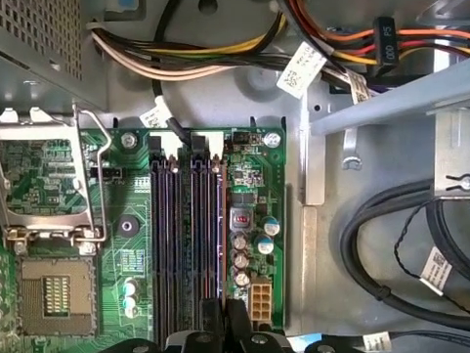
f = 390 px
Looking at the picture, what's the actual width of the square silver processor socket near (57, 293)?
I'd put it at 4.0cm.
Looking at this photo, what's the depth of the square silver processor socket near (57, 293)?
About 20.0cm.
